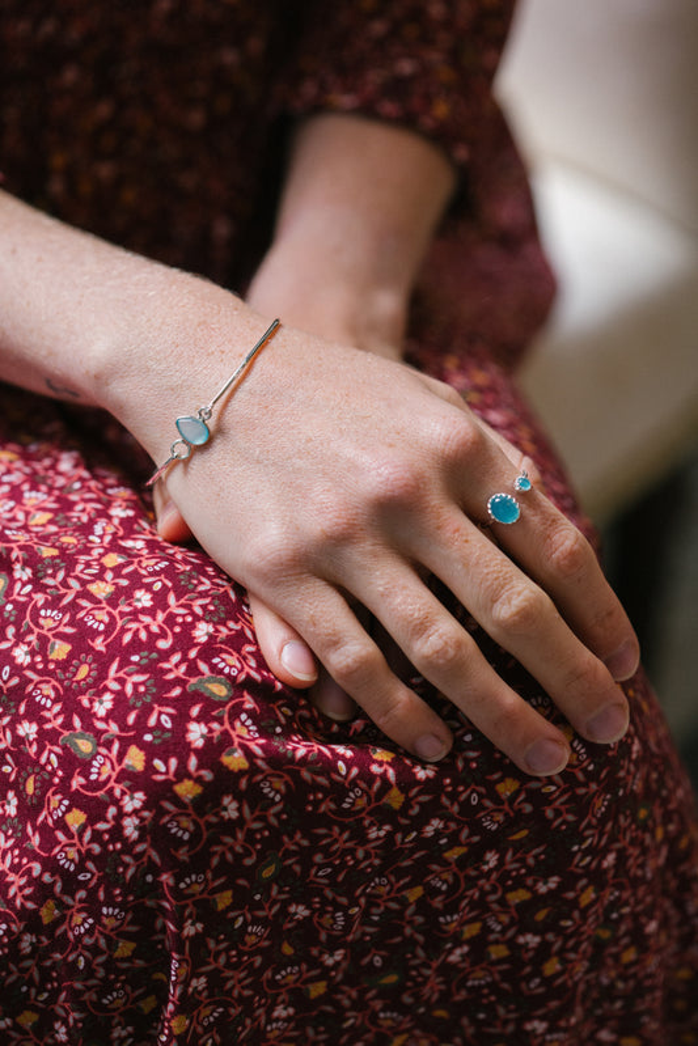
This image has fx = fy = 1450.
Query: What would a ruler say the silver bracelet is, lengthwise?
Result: I'd say 62 millimetres.
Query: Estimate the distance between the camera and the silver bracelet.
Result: 427 millimetres from the camera.
